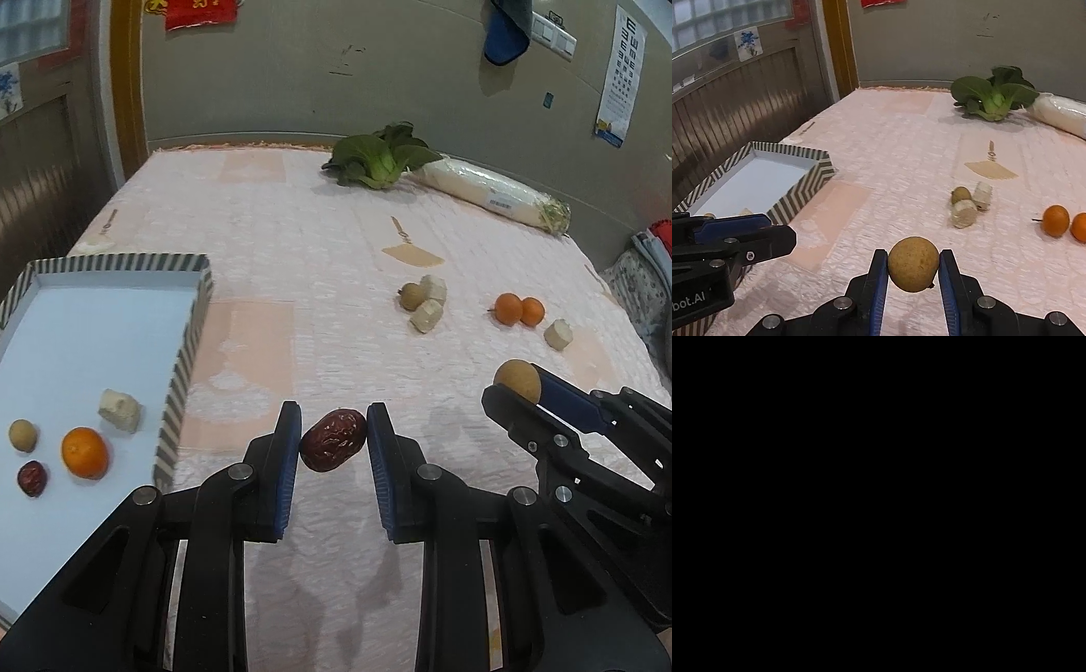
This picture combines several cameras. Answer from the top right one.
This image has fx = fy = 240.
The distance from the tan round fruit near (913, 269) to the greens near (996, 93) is 41.4 cm.
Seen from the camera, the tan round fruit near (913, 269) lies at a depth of 10.0 cm.
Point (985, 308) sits 6.4 cm from the camera.
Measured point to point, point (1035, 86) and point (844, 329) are 79.5 cm apart.
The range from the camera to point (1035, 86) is 59.9 cm.
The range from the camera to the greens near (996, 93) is 40.3 cm.
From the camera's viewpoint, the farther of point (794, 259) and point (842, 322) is point (794, 259).
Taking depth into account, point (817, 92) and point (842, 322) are 80.5 cm apart.
